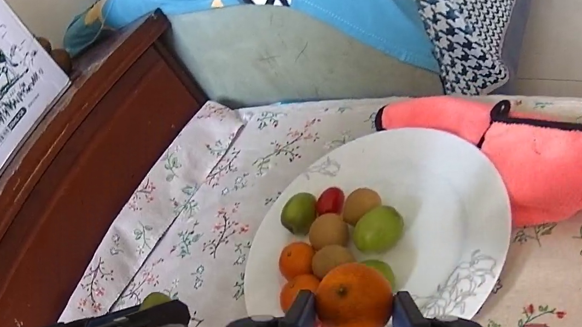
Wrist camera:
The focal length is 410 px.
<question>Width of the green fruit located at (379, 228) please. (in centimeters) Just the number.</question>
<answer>3.6</answer>
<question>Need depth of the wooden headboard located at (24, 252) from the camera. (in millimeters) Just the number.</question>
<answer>330</answer>
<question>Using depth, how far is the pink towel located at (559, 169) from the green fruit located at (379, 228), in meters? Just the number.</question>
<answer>0.124</answer>
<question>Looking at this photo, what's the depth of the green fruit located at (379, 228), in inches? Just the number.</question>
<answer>10.6</answer>
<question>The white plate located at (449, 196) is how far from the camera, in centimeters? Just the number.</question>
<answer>28.4</answer>
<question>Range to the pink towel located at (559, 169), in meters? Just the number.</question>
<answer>0.233</answer>
